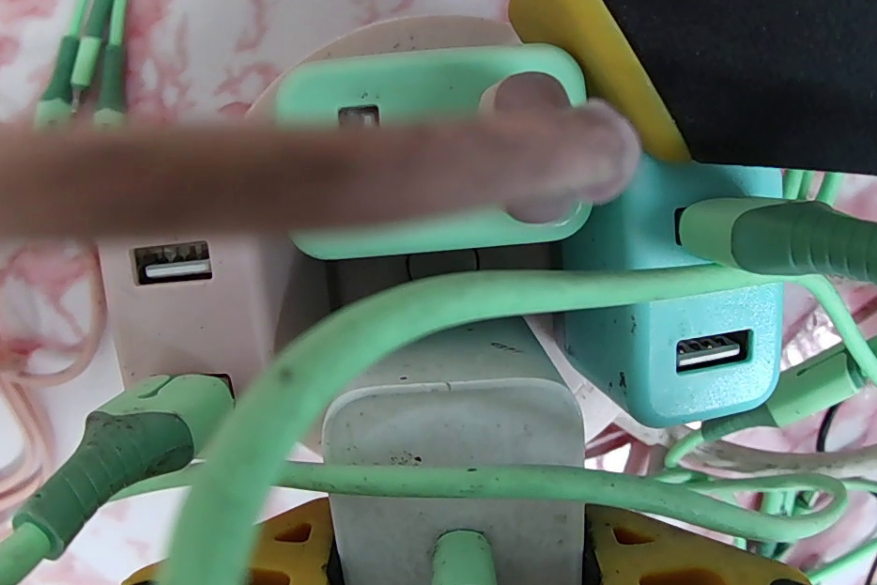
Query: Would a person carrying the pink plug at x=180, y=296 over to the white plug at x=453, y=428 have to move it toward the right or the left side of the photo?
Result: right
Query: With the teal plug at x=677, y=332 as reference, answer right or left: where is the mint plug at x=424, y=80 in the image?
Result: left
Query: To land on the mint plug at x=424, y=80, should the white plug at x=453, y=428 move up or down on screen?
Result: up
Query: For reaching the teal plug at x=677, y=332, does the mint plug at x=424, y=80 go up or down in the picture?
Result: down
